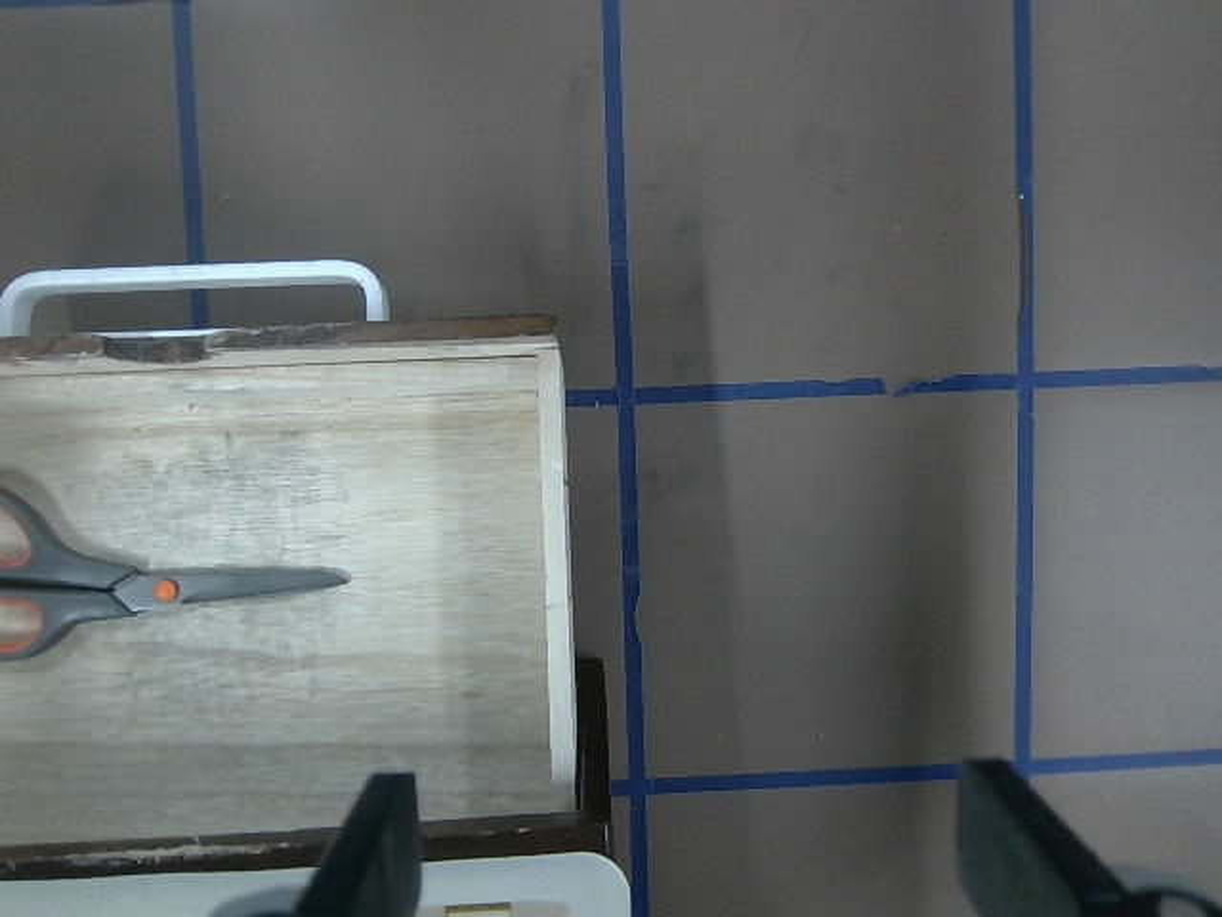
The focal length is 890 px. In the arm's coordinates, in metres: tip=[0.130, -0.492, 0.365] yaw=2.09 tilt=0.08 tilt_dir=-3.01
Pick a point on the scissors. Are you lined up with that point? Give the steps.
Scissors: at (58, 587)
Spot straight below the gripper: (623, 540)
Offset right in the picture ≈ -0.259 m
Offset up in the picture ≈ 0.000 m
Picture right, in the arm's axes = (cos(yaw), sin(yaw)) = (cos(2.09), sin(2.09)) = (-0.496, 0.868)
Picture up, in the arm's axes = (-sin(yaw), cos(yaw)) = (-0.868, -0.496)
Move = offset right * picture right + offset up * picture up = -0.259 * (-0.496, 0.868) + 0.000 * (-0.868, -0.496) = (0.128, -0.225) m
Goal = tip + move = (0.130, -0.492) + (0.128, -0.225) = (0.258, -0.717) m
Distance to move = sqrt(0.128^2 + (-0.225)^2) = 0.259 m
Lined up (within 0.02 m)? 0.259 >= 0.02, so no
